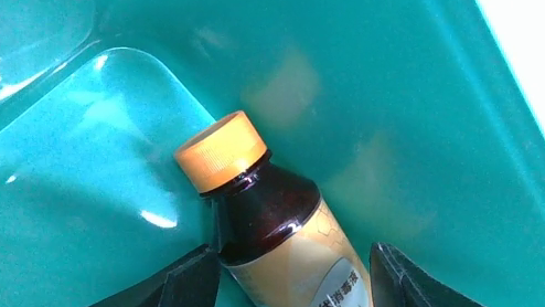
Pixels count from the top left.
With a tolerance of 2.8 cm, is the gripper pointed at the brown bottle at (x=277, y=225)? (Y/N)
Y
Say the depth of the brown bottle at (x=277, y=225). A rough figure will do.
14 cm
